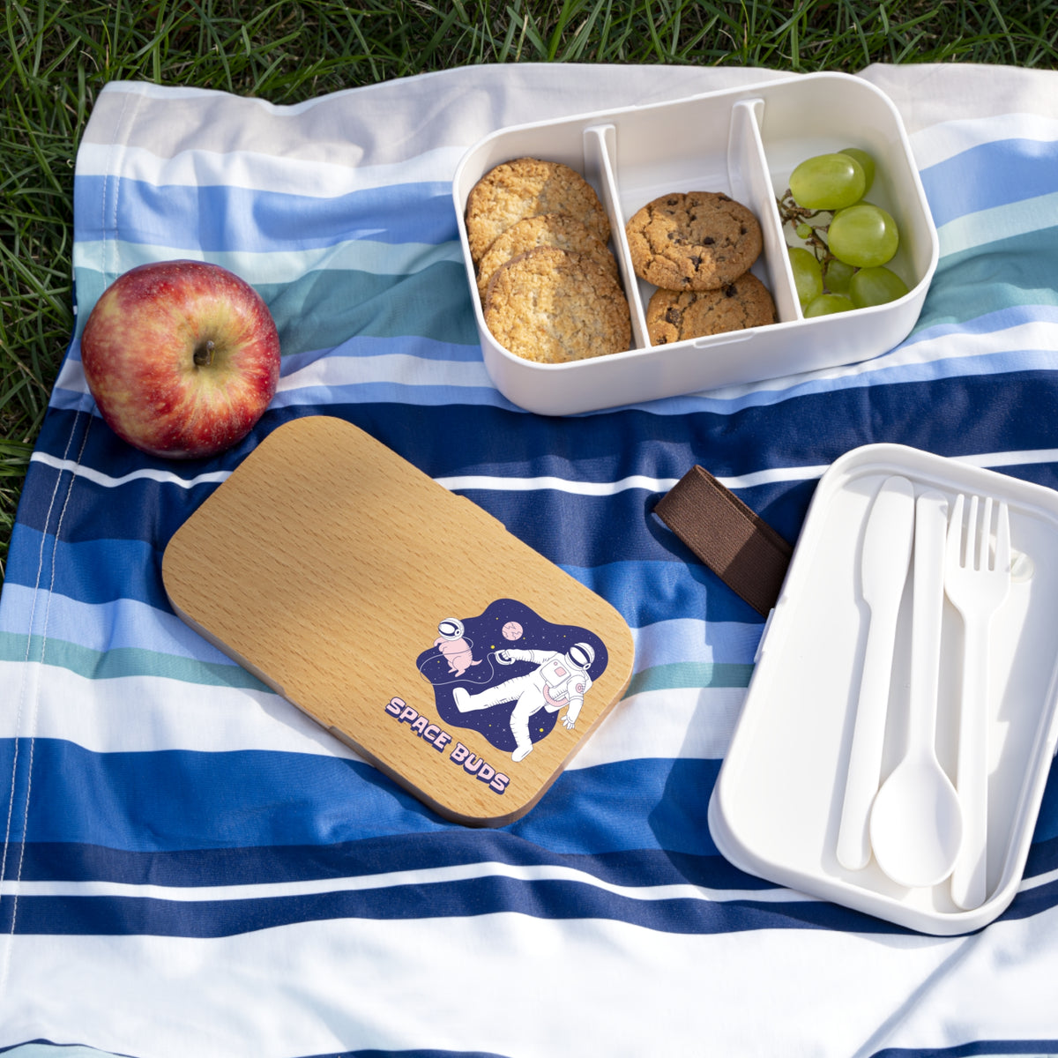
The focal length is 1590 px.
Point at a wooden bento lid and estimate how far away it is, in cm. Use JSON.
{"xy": [400, 619], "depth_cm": 59.9}
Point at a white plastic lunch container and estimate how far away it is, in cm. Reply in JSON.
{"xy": [749, 175], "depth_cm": 63.2}
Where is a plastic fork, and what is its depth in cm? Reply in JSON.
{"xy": [975, 609], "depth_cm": 58.0}
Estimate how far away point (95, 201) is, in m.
0.66
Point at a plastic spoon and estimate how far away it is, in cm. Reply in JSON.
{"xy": [919, 774], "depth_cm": 56.3}
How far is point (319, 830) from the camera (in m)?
0.58
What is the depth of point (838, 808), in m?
0.57
